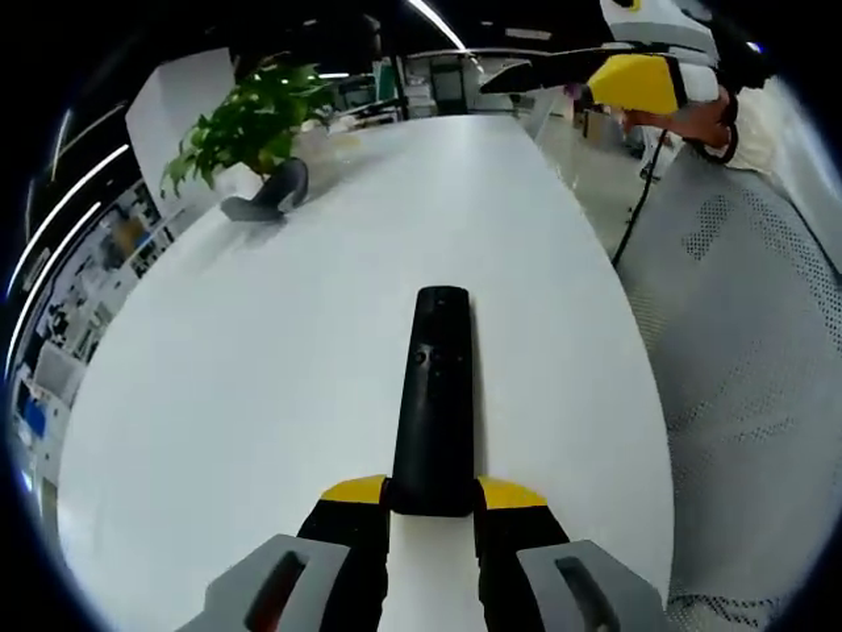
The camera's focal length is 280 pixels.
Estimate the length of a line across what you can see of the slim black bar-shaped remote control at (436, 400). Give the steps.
Real span ~ 3.4 cm
Edge pixels: (403, 398), (473, 404)
Apparent span = sqrt((473 - 403)**2 + (404 - 398)**2) = 70 px
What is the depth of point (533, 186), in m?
0.334
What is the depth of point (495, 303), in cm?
19.9
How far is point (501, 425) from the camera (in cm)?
14.3
